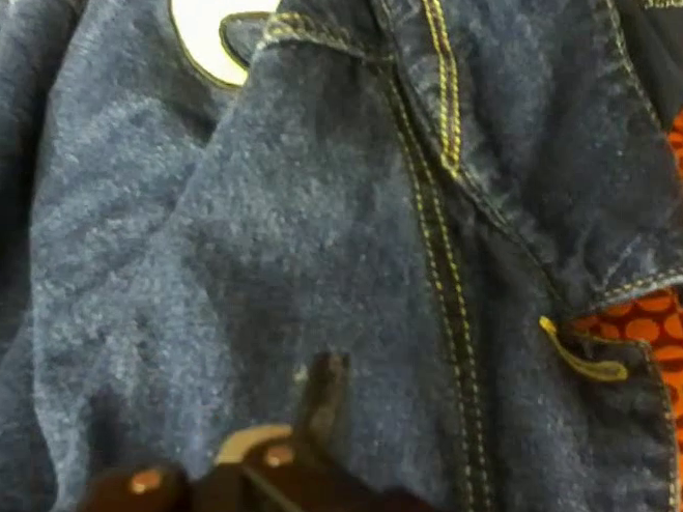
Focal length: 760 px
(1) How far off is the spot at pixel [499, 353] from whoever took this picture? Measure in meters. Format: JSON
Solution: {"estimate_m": 0.197}
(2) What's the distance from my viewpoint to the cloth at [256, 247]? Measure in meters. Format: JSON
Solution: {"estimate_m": 0.208}
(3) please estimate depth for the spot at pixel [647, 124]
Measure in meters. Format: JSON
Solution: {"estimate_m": 0.234}
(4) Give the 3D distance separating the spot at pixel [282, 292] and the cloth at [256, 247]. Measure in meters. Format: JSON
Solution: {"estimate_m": 0.015}
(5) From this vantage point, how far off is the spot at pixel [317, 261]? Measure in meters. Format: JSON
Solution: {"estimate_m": 0.207}
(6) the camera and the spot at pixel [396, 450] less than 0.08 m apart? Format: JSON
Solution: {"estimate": false}
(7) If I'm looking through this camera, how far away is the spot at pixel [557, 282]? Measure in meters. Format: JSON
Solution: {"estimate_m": 0.212}
